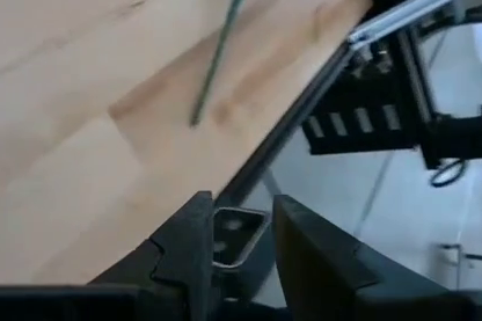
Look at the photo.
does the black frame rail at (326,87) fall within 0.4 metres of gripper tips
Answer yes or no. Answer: yes
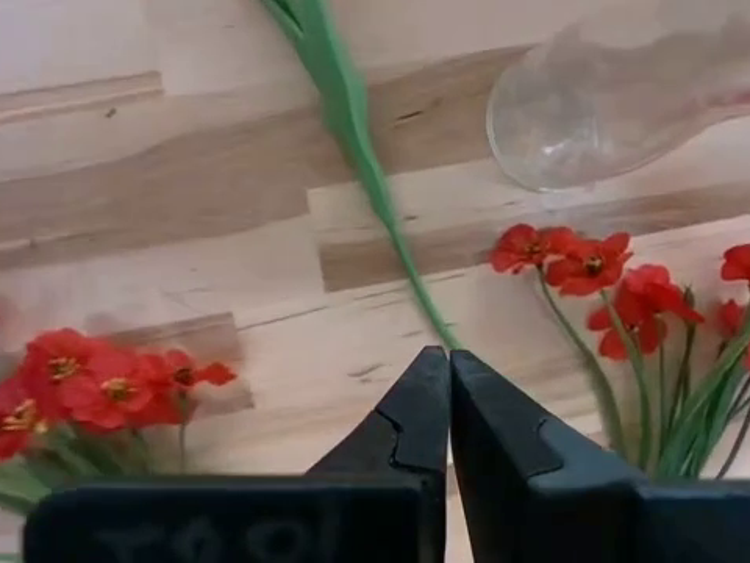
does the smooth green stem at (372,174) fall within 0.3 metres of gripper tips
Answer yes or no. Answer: yes
